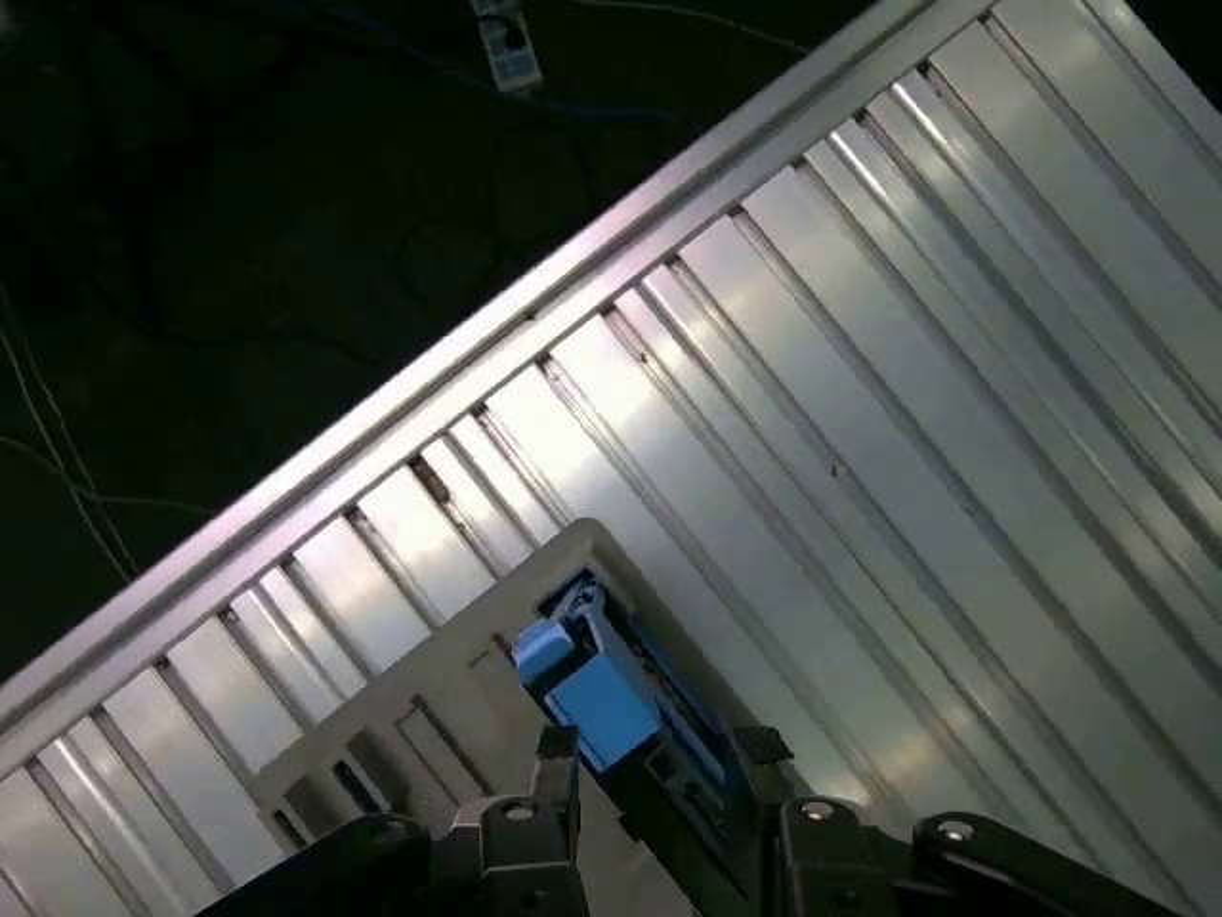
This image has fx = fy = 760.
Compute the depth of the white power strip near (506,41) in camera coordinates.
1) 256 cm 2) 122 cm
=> 2)
